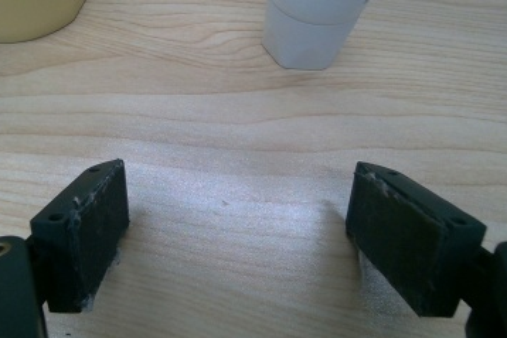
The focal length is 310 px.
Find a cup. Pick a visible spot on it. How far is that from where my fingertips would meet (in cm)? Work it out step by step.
Where the fingertips would meet: at (236, 187), depth: about 11.2 cm
Cup: at (309, 24), depth: about 11.4 cm
Forward = object depth - fingertip depth = 11.4 - 11.2 = 0.2 cm
Right of the fingertips: about 2.7 cm
Down from the fingertips: about -6.0 cm
Total distance = sqrt(forward^2 + right^2 + down^2) = sqrt(0.2^2 + 2.7^2 + (-6.0)^2) = 6.6 cm
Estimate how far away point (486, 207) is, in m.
0.11
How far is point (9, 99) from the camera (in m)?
0.13
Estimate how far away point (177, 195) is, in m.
0.11
